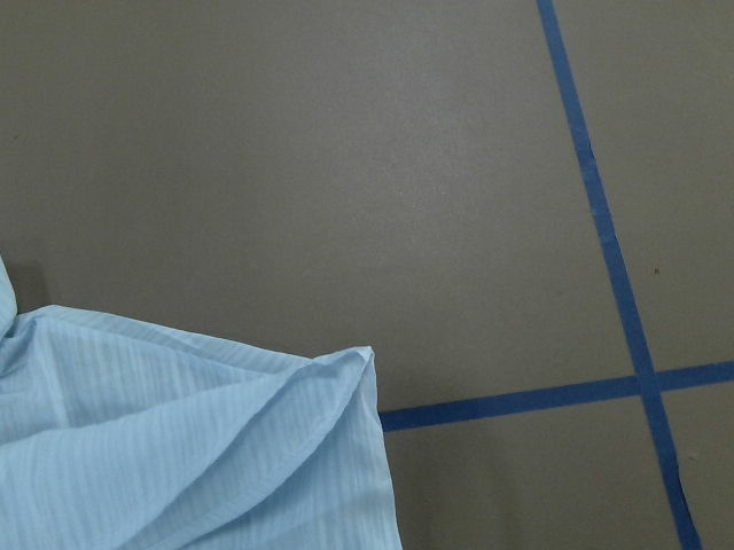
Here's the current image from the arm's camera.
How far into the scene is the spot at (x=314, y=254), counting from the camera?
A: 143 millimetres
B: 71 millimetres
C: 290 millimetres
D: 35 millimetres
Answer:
C: 290 millimetres
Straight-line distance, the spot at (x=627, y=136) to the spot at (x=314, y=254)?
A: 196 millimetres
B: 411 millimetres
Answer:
A: 196 millimetres
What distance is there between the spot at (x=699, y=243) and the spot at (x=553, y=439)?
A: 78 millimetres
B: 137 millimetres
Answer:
B: 137 millimetres
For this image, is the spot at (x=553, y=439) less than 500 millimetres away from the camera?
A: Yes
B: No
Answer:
A: Yes
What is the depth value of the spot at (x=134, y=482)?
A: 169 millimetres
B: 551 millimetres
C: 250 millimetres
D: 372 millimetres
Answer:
C: 250 millimetres
